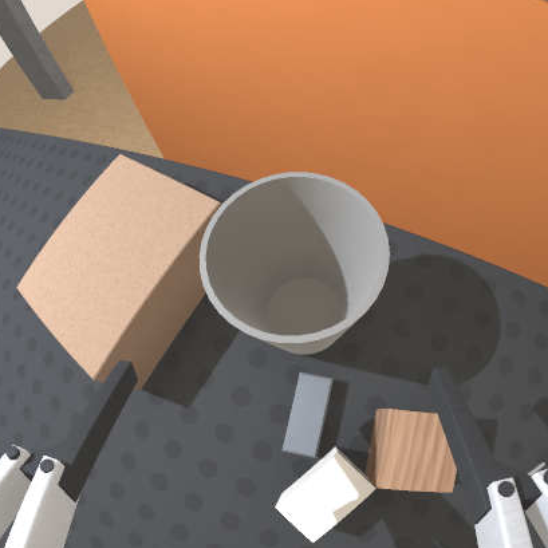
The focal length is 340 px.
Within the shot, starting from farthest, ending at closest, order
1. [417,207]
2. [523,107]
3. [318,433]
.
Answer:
1. [417,207]
2. [523,107]
3. [318,433]

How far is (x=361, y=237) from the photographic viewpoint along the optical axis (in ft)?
0.528

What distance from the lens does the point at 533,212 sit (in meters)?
0.548

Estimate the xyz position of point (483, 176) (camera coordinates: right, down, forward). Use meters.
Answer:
(0.405, -0.194, 0.552)

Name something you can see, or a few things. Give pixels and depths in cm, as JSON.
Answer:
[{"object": "cup", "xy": [295, 260], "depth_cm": 21.9}, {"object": "box", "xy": [122, 269], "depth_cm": 19.7}, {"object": "block", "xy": [307, 414], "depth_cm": 19.3}]

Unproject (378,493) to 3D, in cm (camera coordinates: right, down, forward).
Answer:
(6.4, 14.2, 17.7)

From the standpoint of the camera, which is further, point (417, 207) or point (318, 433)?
point (417, 207)

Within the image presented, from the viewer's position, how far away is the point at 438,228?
76.7 cm

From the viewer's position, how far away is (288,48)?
1.660 ft

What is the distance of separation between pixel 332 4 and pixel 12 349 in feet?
1.969

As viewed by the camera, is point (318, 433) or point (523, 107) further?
point (523, 107)

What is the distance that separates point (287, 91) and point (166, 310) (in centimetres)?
55.7

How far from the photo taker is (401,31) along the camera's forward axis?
1.266 ft

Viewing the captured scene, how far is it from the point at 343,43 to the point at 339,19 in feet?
0.150

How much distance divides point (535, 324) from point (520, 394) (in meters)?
0.056

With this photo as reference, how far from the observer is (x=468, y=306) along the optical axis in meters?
0.217

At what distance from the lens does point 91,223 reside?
216 millimetres

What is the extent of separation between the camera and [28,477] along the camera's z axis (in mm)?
67
